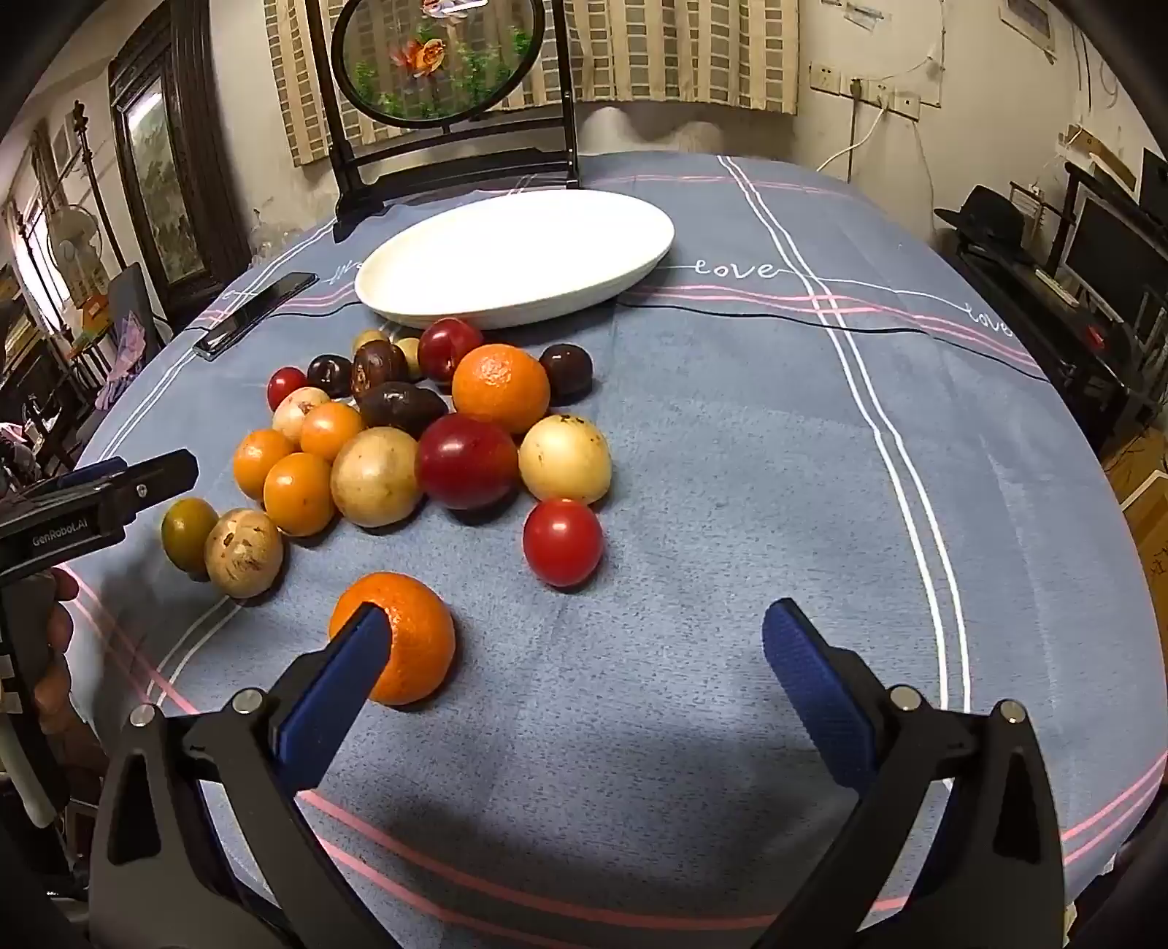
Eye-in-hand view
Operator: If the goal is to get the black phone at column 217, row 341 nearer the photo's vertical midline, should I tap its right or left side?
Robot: Left
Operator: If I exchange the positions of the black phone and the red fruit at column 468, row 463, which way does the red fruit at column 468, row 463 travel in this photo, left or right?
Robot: Left
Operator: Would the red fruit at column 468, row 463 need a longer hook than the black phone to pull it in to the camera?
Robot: No
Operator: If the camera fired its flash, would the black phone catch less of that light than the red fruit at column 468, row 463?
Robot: Yes
